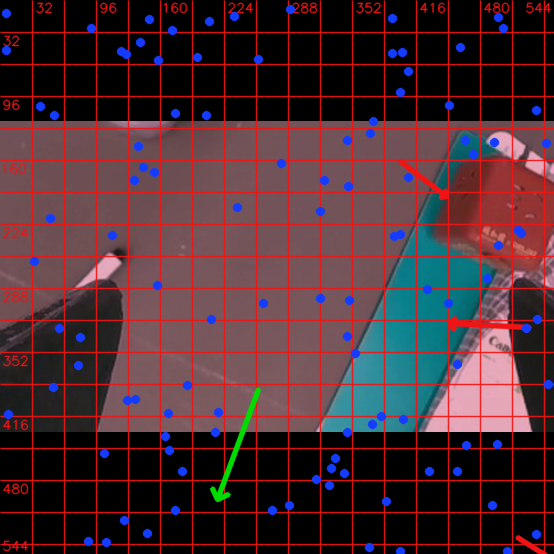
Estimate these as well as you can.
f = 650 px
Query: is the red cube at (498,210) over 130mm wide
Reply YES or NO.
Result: NO.
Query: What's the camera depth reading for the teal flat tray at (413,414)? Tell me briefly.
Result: The distance from the camera to the teal flat tray at (413,414) is 431mm.
